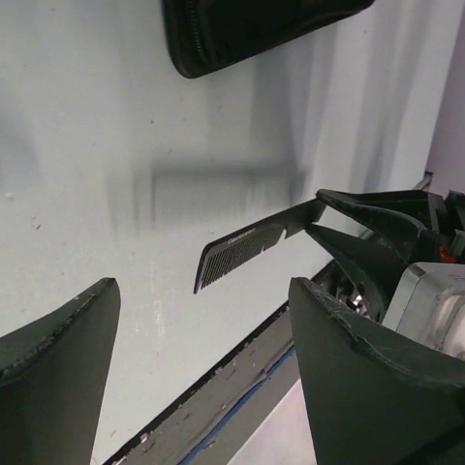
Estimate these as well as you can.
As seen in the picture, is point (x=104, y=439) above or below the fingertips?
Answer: below
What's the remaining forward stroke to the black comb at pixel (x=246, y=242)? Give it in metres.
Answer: around 0.065 metres
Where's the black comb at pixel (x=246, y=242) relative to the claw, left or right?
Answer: right
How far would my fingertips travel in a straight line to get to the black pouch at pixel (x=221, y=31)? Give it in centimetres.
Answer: around 12.6 centimetres
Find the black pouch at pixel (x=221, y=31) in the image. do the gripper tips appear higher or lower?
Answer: lower
